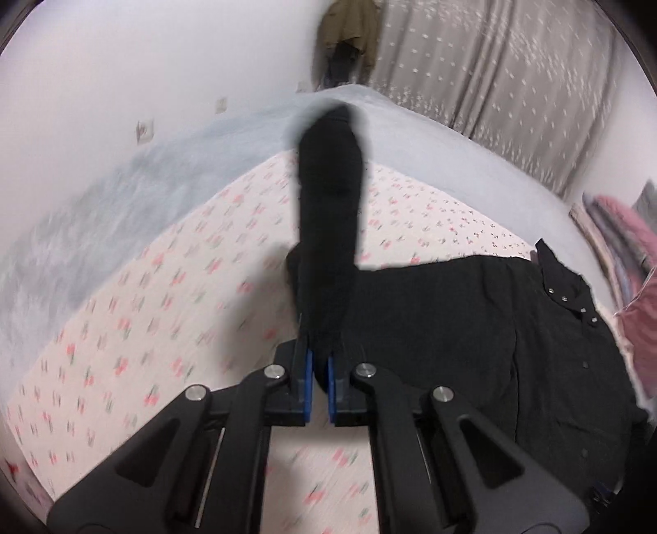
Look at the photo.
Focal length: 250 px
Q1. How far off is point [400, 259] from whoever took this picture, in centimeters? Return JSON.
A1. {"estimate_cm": 29.9}

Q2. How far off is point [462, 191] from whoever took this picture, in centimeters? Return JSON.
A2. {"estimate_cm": 51.3}

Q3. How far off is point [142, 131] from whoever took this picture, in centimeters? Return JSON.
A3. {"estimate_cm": 87.3}

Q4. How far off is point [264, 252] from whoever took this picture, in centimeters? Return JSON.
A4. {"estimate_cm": 26.6}

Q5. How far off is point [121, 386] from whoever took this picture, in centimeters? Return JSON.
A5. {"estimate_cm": 14.2}

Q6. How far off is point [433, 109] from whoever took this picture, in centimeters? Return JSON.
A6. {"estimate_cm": 180.5}

